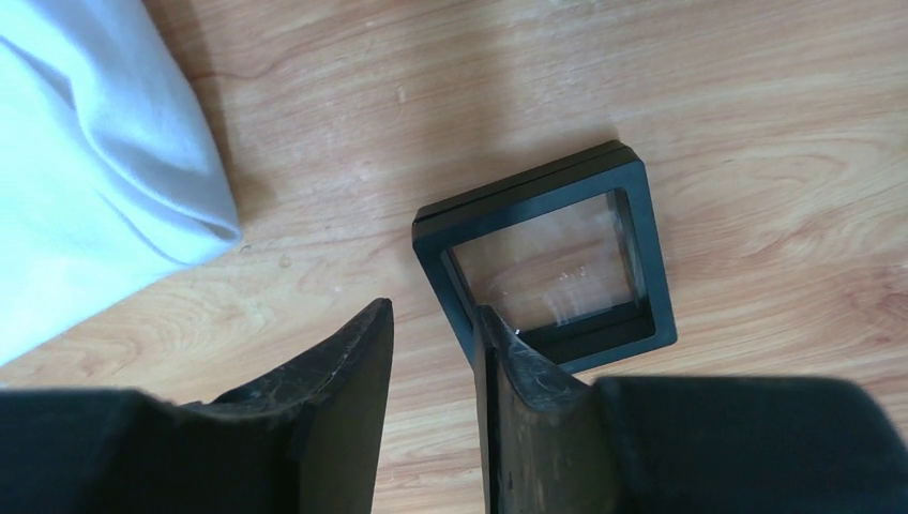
finger-to-garment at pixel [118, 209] gap ... 100 mm.
